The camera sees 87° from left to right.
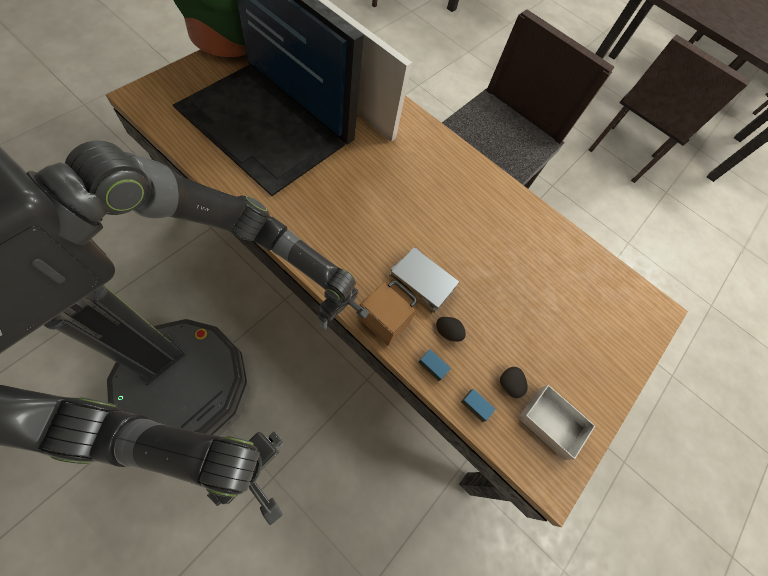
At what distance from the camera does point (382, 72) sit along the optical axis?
146.5 cm

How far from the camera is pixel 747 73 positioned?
355.9 centimetres

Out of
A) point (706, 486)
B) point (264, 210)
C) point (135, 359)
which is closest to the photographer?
point (264, 210)

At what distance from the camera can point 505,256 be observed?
1525 millimetres

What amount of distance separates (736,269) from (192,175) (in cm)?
320.2

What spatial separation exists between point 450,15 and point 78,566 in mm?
4138

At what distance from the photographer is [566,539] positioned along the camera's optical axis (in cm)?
183.7

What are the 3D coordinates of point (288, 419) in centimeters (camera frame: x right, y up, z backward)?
(-44.5, -61.3, -189.1)

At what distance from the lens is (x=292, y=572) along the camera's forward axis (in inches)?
65.08

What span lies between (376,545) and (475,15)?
383.5cm

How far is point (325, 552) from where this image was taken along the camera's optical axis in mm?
1696

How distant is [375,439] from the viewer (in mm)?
1906

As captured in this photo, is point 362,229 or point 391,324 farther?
point 362,229

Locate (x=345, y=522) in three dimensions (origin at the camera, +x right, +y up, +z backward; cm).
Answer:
(-16.6, -101.1, -175.0)

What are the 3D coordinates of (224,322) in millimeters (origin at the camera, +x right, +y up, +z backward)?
(-801, -173, -2040)

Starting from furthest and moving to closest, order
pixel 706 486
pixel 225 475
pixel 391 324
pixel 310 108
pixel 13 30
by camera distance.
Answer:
pixel 13 30 > pixel 706 486 > pixel 310 108 > pixel 391 324 > pixel 225 475

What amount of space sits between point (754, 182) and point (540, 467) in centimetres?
315.1

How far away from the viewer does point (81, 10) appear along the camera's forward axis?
280.6 centimetres

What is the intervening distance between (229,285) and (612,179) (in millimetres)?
2593

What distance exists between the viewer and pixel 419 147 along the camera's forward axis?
1.69 metres

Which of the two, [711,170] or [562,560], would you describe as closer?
[562,560]

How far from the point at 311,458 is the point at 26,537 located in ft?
3.67
